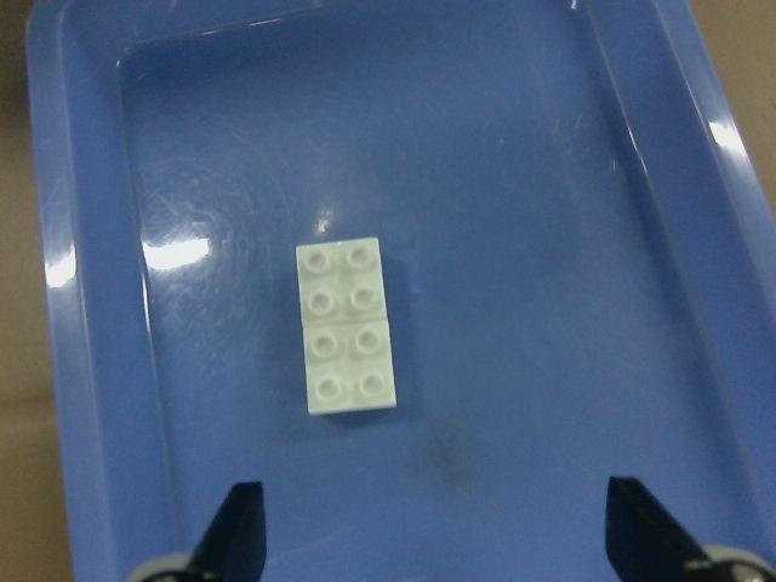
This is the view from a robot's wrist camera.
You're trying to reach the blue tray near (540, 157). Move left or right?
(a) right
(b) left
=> a
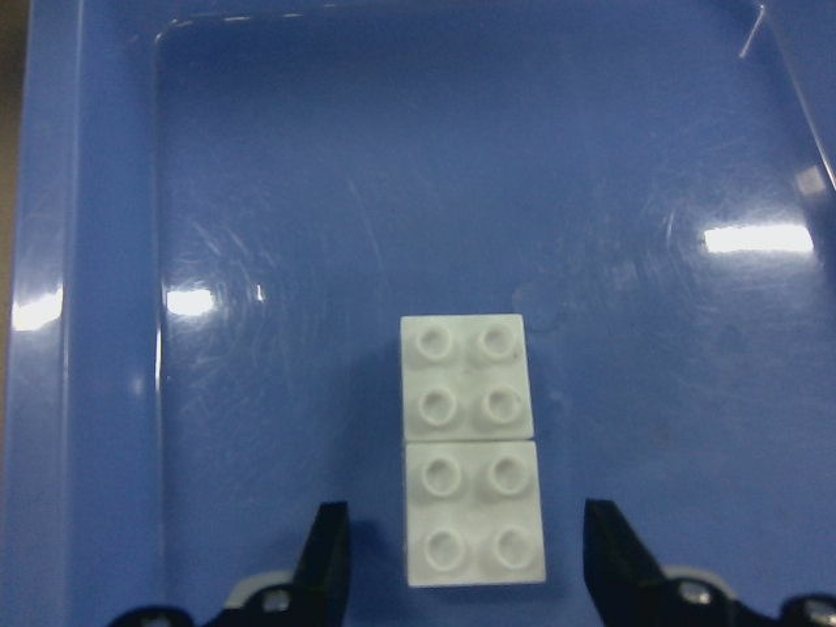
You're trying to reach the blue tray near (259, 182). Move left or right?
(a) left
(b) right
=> a
